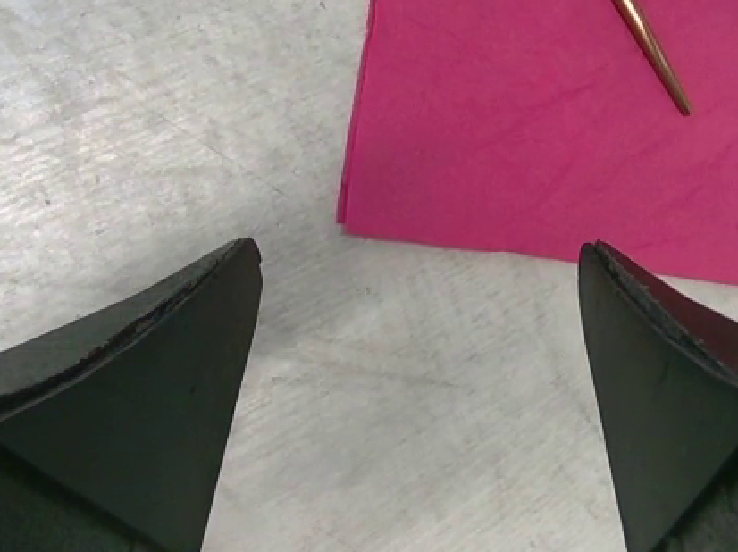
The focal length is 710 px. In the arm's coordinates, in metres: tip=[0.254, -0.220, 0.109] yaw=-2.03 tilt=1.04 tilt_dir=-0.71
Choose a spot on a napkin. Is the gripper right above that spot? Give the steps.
Napkin: pixel (517, 129)
Spot straight below the gripper: (322, 251)
Offset right in the picture ~ 0.072 m
Offset up in the picture ~ 0.047 m
Picture right, in the arm's axes = (cos(yaw), sin(yaw)) = (cos(-2.03), sin(-2.03)) = (-0.443, -0.896)
Picture up, in the arm's axes = (-sin(yaw), cos(yaw)) = (0.896, -0.443)
Move = offset right * picture right + offset up * picture up = 0.072 * (-0.443, -0.896) + 0.047 * (0.896, -0.443) = (0.010, -0.085) m
Target = tip + move = (0.254, -0.220) + (0.010, -0.085) = (0.264, -0.305) m
Distance to move = sqrt(0.010**2 + (-0.085)**2) = 0.086 m
Lined up (within 0.02 m)? 0.086 >= 0.02, so no
